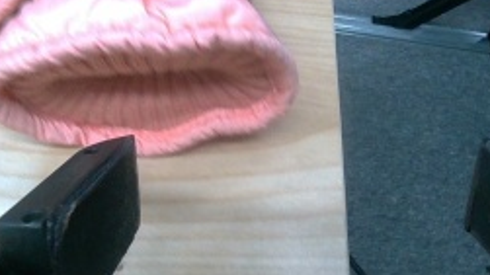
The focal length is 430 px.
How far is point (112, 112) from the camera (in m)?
0.148
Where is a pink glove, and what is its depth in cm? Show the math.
Location: (135, 51)
Opposite edges: (0, 32), (270, 32)
Apparent span = 270 - 0 = 270 px
Actual span ≈ 8.1 cm
Distance = focal length * actual span / apparent span = 430 * 8.1 / 270 = 12.9 cm
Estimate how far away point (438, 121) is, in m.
1.016
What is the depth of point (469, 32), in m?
1.258
